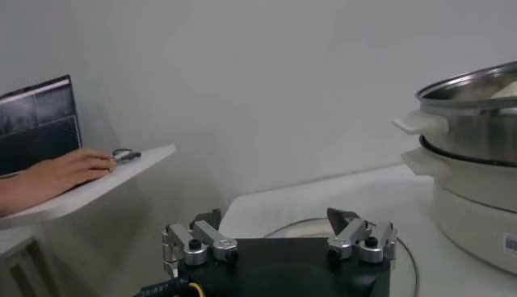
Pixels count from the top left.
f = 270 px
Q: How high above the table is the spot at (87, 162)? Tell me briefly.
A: It's 244 millimetres up.
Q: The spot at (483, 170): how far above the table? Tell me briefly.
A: Its height is 134 millimetres.
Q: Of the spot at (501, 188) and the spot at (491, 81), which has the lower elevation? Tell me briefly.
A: It's the spot at (501, 188).
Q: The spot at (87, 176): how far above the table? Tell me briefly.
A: It's 221 millimetres up.
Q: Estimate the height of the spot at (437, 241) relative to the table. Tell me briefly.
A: It's 0 millimetres up.
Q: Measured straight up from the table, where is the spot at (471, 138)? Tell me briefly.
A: Its height is 171 millimetres.
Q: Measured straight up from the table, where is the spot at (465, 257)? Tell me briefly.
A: Its height is 0 millimetres.
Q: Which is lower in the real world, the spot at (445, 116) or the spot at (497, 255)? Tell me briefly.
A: The spot at (497, 255) is lower.
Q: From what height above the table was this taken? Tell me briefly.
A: The camera is at 291 millimetres.
